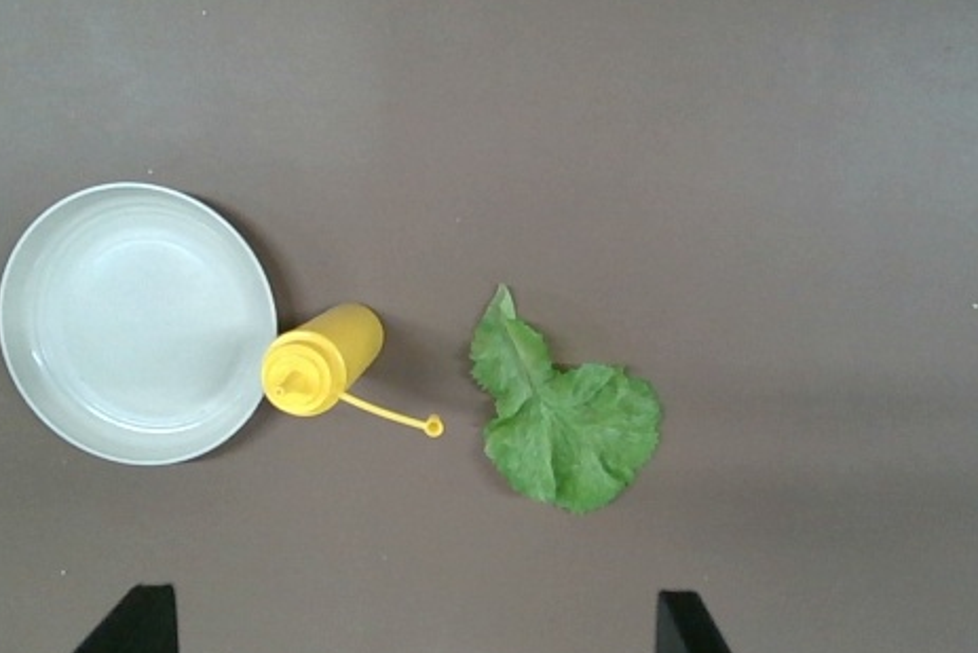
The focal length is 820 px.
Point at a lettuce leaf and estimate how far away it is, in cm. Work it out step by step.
Location: (573, 434)
Edges: (473, 364), (637, 473)
Apparent size = √((637 − 473)² + (473 − 364)²) = 197 px
Physical size ≈ 14.1 cm
Distance = focal length × physical size ÷ apparent size = 820 × 14.1 ÷ 197 = 58.7 cm
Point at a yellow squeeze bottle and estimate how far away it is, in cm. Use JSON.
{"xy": [311, 366], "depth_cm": 43.6}
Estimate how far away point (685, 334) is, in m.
0.575
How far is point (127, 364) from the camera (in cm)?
58.8
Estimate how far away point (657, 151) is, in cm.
55.7
